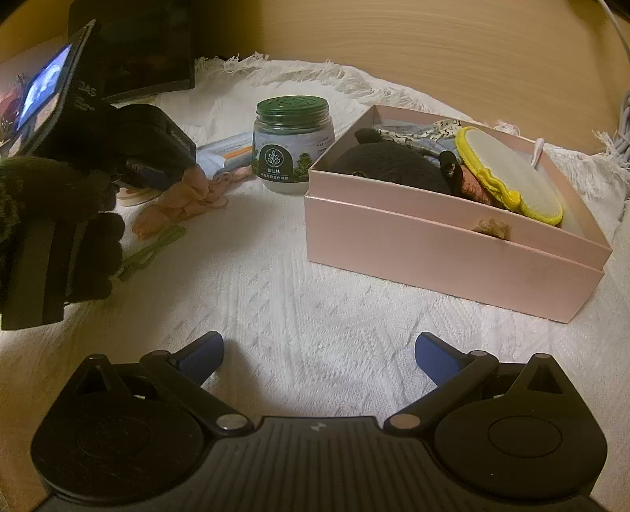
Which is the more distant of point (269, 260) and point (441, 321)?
point (269, 260)

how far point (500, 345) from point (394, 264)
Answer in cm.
8.3

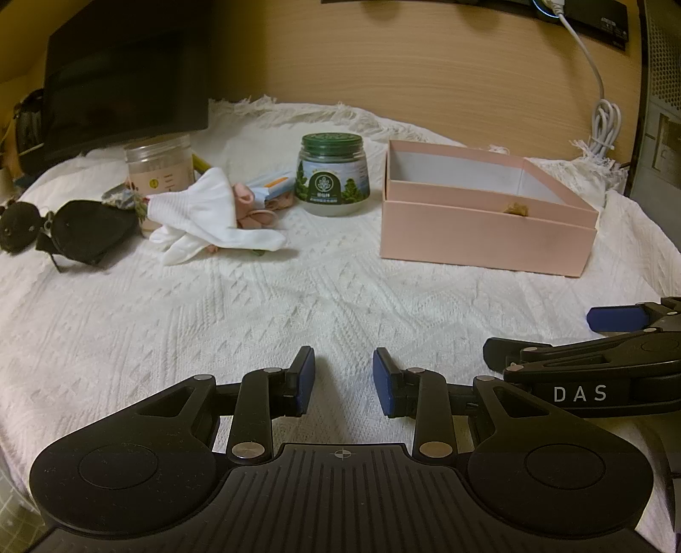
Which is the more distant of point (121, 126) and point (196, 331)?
point (121, 126)

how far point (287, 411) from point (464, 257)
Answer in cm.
20.2

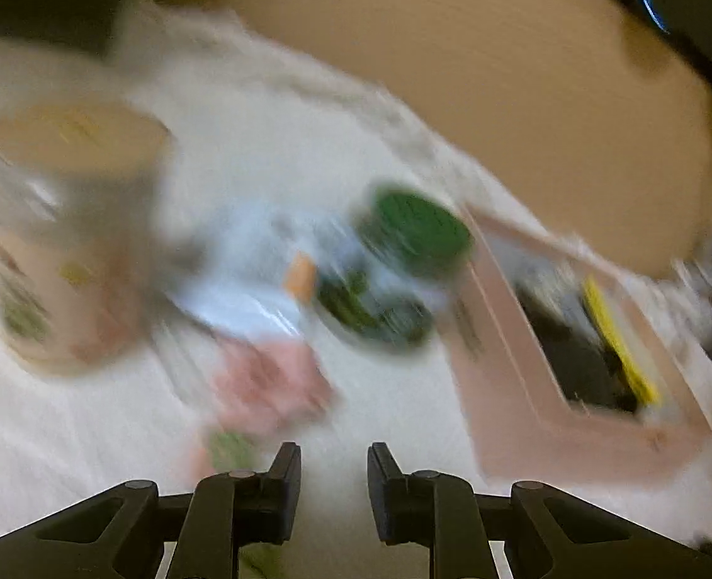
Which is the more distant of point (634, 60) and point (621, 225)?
point (621, 225)

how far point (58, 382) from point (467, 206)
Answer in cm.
30.2

